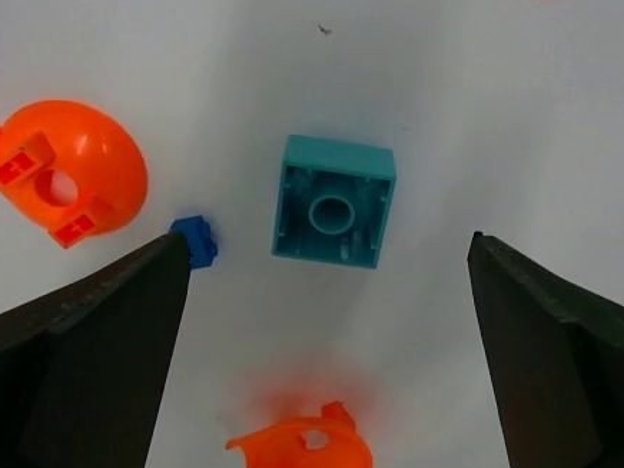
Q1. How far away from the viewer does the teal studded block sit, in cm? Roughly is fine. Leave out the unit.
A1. 16

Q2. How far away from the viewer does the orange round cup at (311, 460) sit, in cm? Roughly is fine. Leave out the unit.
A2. 22

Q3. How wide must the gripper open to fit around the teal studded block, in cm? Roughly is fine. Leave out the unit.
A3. 3

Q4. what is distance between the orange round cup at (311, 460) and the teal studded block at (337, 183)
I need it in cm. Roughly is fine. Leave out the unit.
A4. 13

